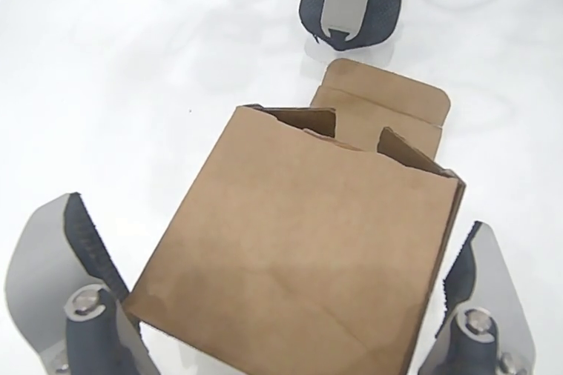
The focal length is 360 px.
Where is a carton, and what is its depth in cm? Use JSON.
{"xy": [307, 253], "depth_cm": 10.3}
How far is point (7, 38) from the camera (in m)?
0.268
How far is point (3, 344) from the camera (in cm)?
17.6
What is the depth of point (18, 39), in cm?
26.7
